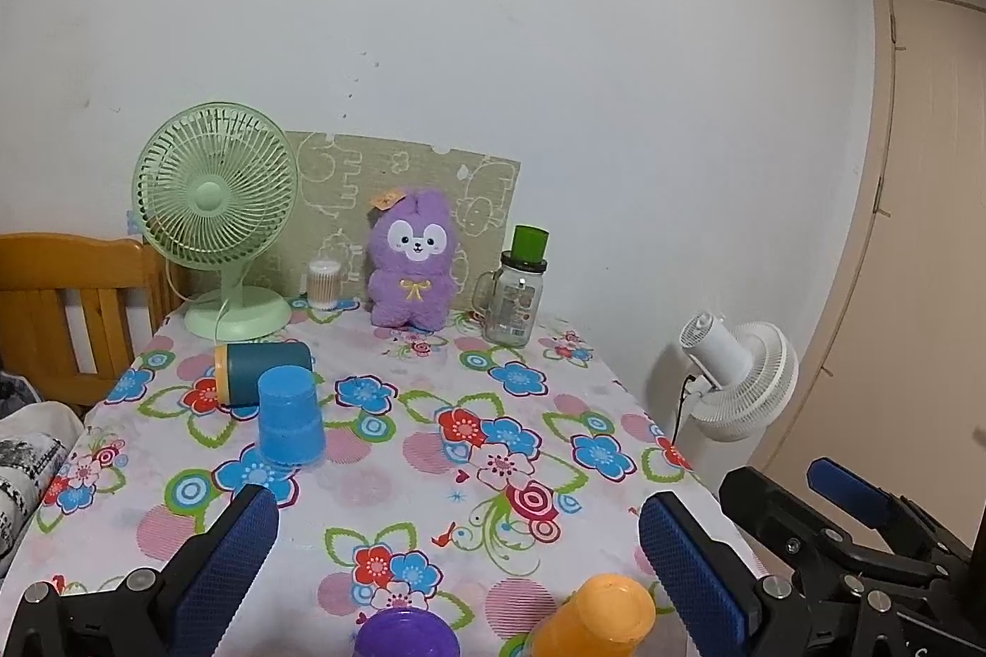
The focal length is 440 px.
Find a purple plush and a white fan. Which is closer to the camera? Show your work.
Purple plush: pixel (411, 245), depth: about 64.3 cm
White fan: pixel (748, 365), depth: about 75.9 cm
Comparison: 64.3 < 75.9
Answer: purple plush
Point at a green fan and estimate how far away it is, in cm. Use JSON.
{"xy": [214, 184], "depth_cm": 41.5}
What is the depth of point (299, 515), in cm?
33.6
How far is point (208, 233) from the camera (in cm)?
44.8
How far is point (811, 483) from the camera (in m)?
0.167
